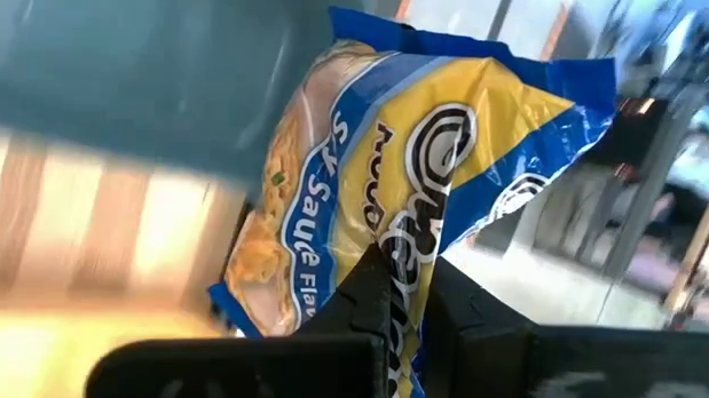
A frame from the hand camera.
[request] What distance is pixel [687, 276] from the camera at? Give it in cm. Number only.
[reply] 212.2
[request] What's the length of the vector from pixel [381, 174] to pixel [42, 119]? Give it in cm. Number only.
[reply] 22.0
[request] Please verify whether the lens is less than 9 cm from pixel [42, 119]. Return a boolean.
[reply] false
